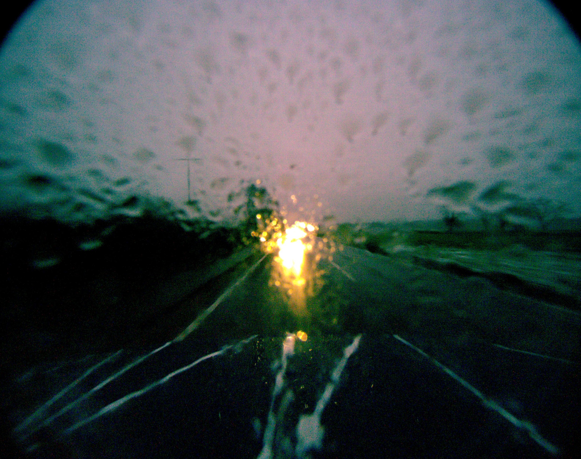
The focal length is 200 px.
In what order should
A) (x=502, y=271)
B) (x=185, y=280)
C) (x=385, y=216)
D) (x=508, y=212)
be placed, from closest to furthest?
(x=385, y=216) < (x=185, y=280) < (x=502, y=271) < (x=508, y=212)

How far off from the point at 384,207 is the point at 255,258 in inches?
446

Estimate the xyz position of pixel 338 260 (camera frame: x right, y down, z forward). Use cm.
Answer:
(250, 154, 1096)

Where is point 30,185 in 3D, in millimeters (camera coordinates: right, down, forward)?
(-31567, -5578, 24672)

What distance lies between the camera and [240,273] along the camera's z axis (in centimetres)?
850

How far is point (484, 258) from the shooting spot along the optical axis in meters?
17.5

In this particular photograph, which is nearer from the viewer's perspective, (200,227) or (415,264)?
(415,264)

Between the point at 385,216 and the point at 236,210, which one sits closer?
the point at 385,216

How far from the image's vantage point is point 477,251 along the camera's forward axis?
21.8 meters

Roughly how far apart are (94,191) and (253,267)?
31793mm

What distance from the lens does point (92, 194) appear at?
27477 millimetres

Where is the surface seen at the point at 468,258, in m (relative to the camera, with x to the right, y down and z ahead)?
(15.35, 2.31, 17.67)

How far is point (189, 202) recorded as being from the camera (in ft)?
128

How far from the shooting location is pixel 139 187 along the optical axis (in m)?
37.9

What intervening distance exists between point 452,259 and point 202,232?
20.1m

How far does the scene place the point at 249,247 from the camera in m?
23.5

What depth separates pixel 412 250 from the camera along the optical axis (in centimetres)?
2361

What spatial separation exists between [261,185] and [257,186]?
904 cm

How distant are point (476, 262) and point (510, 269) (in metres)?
2.83

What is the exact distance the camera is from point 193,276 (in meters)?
8.92

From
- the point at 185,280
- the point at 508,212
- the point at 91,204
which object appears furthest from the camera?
the point at 508,212

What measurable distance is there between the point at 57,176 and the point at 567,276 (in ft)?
155

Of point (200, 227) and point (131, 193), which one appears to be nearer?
point (131, 193)
